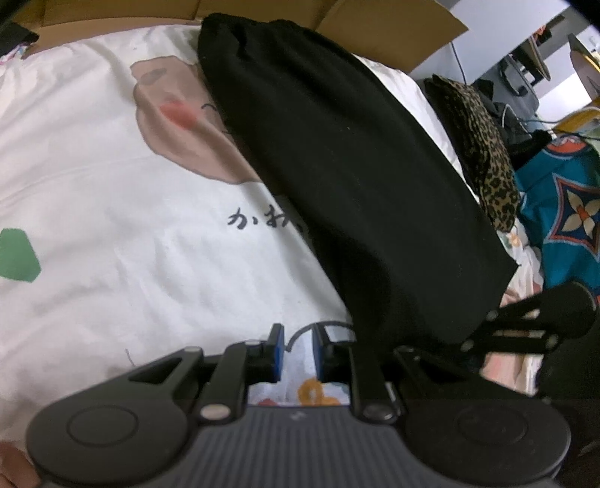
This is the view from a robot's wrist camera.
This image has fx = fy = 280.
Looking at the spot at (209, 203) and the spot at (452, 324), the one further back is the spot at (452, 324).
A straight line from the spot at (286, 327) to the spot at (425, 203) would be 0.221 m long.
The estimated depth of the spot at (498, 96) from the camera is 0.594 m.
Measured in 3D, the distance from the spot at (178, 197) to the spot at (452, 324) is 0.278 m.
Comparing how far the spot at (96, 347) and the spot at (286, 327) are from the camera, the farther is the spot at (286, 327).
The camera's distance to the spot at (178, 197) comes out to 0.179 m.
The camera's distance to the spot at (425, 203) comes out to 0.293 m.
